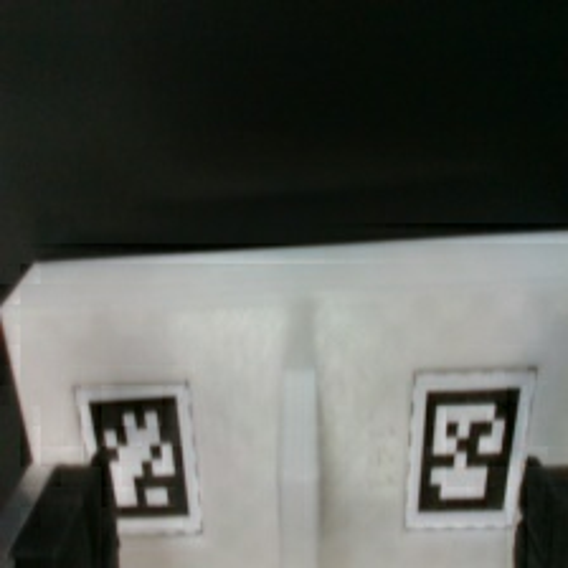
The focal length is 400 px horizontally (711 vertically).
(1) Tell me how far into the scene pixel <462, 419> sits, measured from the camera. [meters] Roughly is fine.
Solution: 0.09 meters
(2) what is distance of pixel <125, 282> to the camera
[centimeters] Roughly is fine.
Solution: 9 centimeters
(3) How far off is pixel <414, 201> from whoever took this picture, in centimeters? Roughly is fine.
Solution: 9 centimeters
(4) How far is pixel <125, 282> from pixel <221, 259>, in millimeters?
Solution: 21 millimeters
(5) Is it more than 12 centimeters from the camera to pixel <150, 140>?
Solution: no
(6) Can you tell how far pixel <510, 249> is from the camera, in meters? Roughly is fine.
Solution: 0.09 meters
